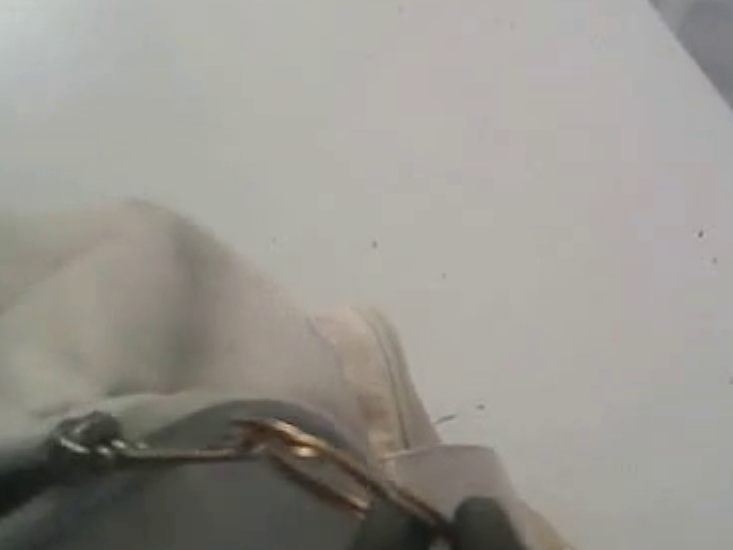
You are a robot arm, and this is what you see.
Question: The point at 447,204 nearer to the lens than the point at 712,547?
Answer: no

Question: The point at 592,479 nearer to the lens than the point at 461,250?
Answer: yes

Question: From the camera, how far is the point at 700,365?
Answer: 43.0cm

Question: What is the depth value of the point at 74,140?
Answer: 44.2cm

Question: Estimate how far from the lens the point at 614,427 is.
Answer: 40.2cm

